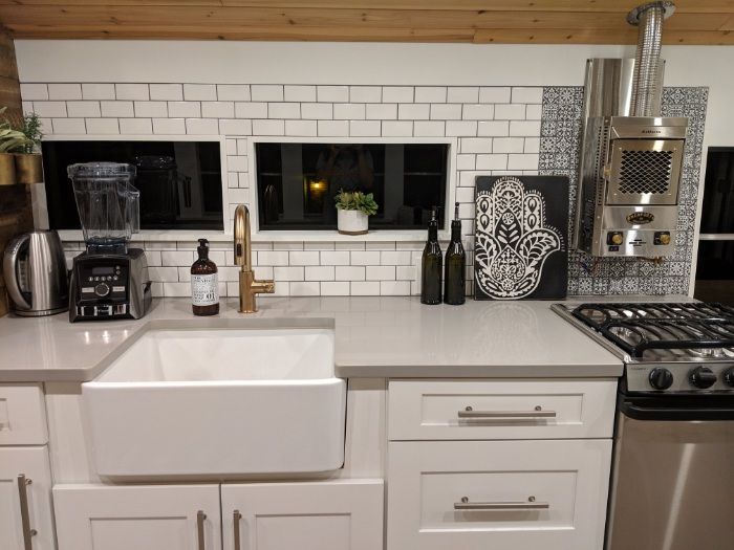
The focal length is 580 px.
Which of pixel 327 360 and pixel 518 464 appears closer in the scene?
pixel 518 464

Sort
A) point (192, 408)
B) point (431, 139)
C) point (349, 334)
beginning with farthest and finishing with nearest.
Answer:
point (431, 139)
point (349, 334)
point (192, 408)

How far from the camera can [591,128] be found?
6.79ft

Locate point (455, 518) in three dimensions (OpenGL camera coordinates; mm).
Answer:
(249, -684, -1641)

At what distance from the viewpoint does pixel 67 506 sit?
1.55m

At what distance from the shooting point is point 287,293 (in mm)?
2240

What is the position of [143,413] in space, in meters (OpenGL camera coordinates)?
(-0.57, -0.35, -1.49)

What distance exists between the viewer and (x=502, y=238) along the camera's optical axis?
7.20 ft

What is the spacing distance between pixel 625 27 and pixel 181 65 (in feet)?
5.08

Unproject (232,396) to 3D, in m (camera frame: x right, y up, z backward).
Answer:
(-0.34, -0.31, -1.49)

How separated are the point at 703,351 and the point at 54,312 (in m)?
2.00

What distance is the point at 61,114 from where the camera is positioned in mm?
2062

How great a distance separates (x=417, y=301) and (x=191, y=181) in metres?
0.98

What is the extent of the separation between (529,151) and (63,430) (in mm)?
1767

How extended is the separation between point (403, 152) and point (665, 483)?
1404 millimetres

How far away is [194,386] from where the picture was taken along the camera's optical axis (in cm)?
148

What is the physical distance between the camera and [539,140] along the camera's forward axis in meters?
2.16

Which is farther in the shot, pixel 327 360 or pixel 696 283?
pixel 696 283

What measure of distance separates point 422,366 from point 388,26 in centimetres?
117

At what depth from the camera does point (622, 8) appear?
6.30 feet

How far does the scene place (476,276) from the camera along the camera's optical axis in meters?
2.20

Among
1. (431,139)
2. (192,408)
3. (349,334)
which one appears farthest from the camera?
(431,139)

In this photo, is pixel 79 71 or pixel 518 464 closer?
pixel 518 464
